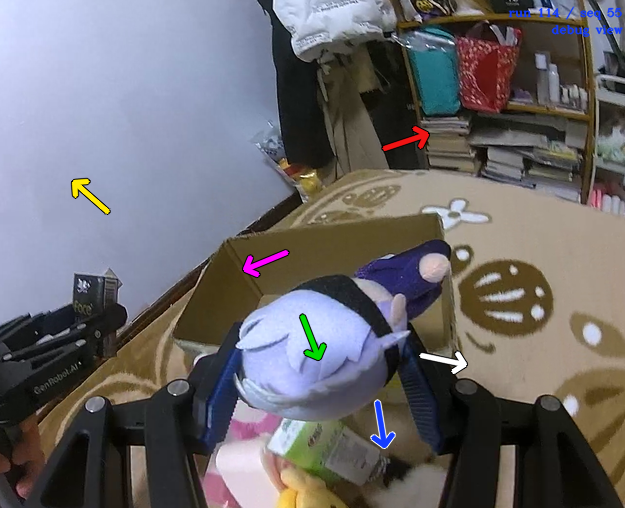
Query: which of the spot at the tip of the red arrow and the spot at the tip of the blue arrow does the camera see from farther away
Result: The spot at the tip of the red arrow
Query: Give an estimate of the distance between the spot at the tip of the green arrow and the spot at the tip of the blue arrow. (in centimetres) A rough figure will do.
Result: Around 20 centimetres
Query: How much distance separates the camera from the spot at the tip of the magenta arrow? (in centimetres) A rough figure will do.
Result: Around 37 centimetres
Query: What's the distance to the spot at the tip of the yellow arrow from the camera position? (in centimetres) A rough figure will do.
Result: Around 80 centimetres
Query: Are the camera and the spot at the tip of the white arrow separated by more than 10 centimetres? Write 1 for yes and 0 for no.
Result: 1
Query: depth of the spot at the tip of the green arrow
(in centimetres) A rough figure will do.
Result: Around 8 centimetres
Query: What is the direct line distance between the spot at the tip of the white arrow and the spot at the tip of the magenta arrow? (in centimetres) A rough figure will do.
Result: Around 27 centimetres
